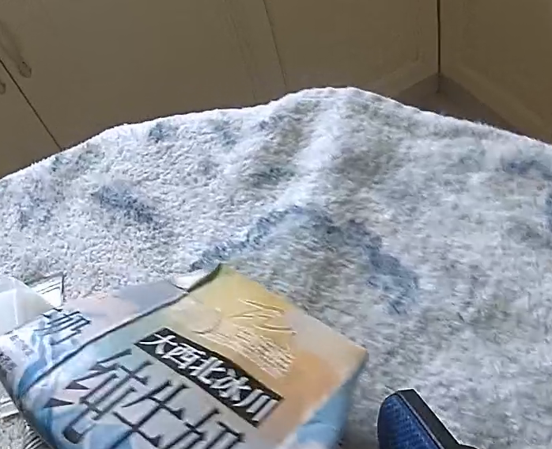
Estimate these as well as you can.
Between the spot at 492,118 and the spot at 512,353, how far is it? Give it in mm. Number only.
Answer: 1069
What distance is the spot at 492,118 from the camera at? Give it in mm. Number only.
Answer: 1048
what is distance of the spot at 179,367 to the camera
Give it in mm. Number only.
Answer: 91
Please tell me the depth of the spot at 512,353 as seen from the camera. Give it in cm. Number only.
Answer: 11.8
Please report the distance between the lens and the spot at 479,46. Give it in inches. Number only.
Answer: 37.4
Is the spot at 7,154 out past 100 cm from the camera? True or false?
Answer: False.
